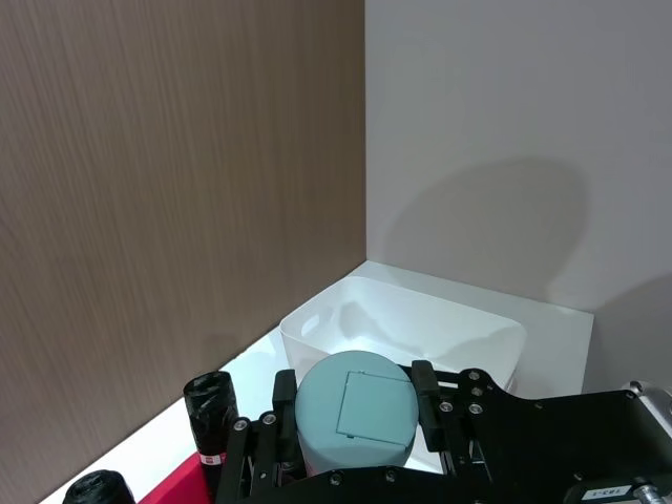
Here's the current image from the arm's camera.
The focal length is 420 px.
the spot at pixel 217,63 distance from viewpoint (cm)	55.3
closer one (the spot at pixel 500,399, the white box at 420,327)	spot at pixel 500,399
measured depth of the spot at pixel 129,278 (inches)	20.0
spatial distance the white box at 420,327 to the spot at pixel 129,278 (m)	0.423
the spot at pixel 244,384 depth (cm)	62.6
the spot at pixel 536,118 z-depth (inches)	27.5
